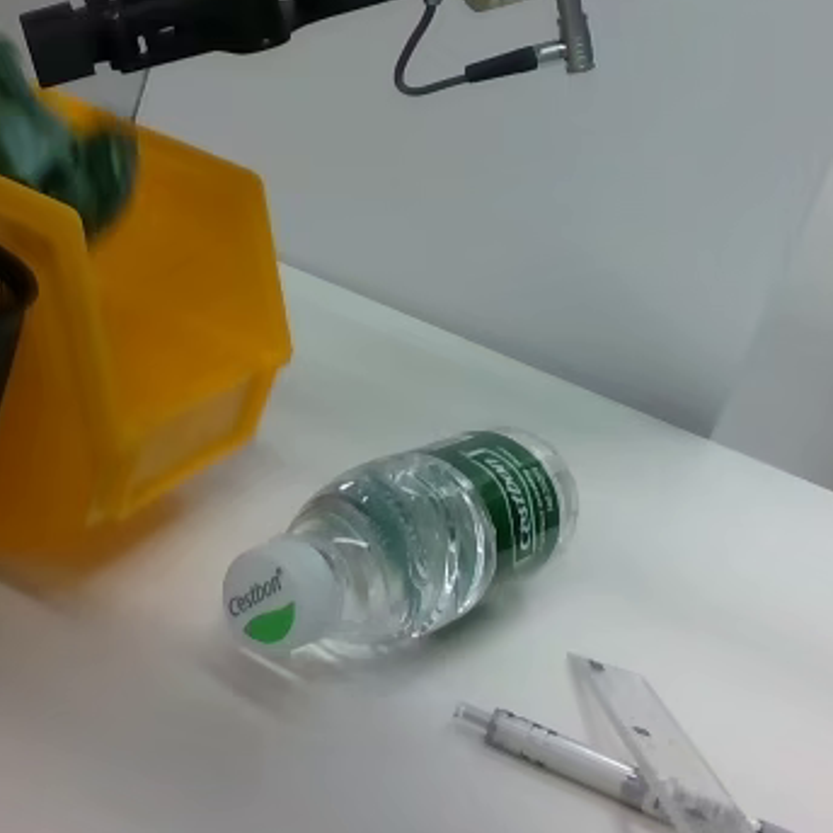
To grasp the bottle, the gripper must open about 6 cm.
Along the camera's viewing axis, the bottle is 46 cm out.
